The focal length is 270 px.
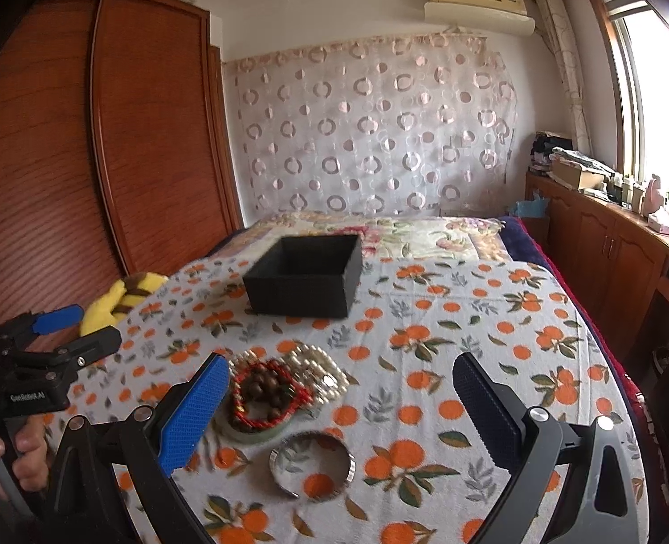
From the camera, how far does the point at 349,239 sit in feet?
1.298

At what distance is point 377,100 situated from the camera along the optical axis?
1783 mm

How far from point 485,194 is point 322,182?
1.340 m

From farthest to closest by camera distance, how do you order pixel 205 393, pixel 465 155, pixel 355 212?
pixel 355 212
pixel 465 155
pixel 205 393

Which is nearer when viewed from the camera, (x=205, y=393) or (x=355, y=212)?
(x=205, y=393)

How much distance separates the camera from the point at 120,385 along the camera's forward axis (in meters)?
0.238

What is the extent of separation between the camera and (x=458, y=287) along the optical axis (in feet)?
1.128

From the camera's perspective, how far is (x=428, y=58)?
151.4 centimetres

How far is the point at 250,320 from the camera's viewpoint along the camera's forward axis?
33.6 centimetres

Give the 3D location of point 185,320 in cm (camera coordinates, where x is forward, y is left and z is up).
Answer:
(35.1, 21.5, -6.9)

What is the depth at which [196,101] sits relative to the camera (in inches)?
41.56

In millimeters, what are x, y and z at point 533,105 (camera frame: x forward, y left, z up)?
(1440, -1558, 1338)

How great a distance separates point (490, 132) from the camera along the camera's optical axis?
165.8cm

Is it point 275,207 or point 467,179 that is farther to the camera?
point 275,207

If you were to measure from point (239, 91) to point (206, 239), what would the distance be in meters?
1.573

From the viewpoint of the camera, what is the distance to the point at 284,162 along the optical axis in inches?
85.71

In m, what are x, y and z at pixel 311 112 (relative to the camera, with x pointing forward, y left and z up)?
(1.932, 0.193, 1.274)

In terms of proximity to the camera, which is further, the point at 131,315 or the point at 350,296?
the point at 131,315

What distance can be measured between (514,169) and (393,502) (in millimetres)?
2336

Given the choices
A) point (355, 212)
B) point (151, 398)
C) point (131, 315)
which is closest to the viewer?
point (151, 398)

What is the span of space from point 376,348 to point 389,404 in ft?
0.231

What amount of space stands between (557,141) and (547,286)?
1.939m

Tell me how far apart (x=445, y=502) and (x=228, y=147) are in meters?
2.612
